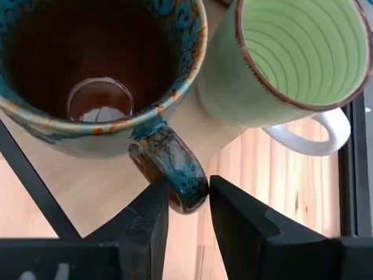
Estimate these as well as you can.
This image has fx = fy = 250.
Q1. Which way should I jog the tool to line it up with the green mug at (293, 54), left or right?
A1. right

Q2. How far does the hand have to reach forward to get level with the green mug at (293, 54)?
A2. 9.9 cm

Q3. For the gripper to line up with the green mug at (293, 54), what vertical move in the gripper's frame is needed?
A3. 5.0 cm up

